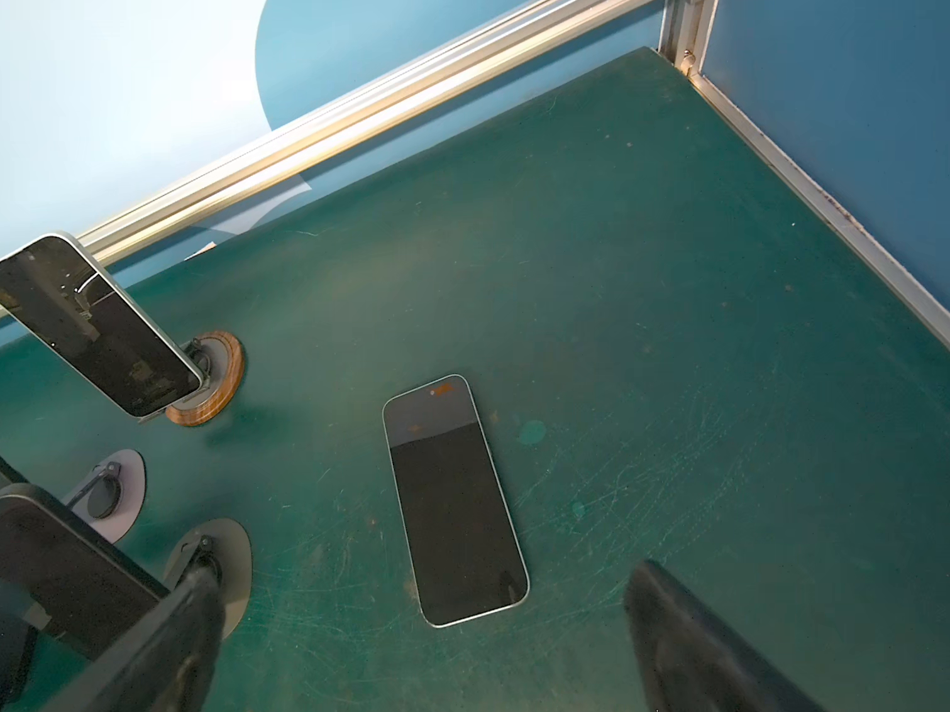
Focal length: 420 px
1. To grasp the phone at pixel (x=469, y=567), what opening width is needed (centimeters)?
7.0 centimeters
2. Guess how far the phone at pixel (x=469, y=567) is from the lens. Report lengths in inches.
10.6 inches
